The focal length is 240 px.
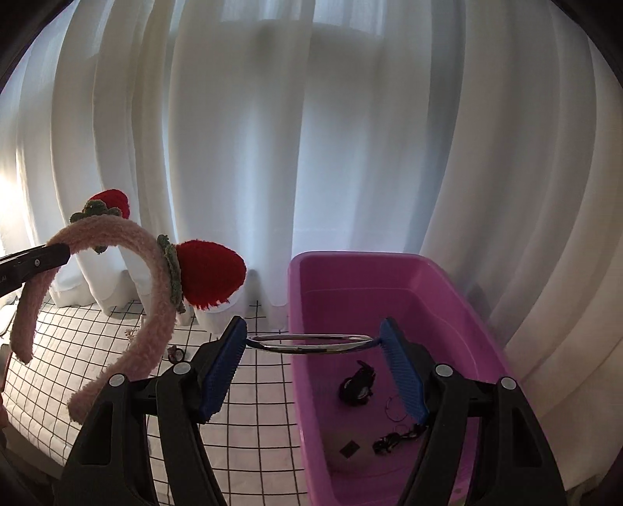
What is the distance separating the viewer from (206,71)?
21.0 cm

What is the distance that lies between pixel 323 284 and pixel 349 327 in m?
0.12

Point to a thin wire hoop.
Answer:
(392, 408)

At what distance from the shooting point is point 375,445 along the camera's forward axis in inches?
10.72

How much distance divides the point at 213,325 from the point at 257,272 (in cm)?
13.6

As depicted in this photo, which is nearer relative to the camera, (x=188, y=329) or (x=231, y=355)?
(x=231, y=355)

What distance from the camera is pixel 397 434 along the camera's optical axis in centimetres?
28.5

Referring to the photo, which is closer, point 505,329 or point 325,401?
point 505,329

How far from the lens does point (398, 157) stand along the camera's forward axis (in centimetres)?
32.4

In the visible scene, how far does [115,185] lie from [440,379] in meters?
0.46

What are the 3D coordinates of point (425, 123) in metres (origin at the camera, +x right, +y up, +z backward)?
(0.178, 0.226, -0.302)

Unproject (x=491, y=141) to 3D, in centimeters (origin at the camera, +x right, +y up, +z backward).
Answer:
(26.3, 18.2, -24.3)

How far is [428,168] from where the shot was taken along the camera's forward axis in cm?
35.7

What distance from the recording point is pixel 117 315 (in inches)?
16.46

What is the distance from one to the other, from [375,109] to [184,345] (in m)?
0.53

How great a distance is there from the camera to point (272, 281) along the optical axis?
0.41m

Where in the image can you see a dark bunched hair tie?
[357,383]

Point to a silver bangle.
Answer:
(312, 343)

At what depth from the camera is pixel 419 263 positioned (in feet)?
1.27

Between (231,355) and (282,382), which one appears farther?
(282,382)
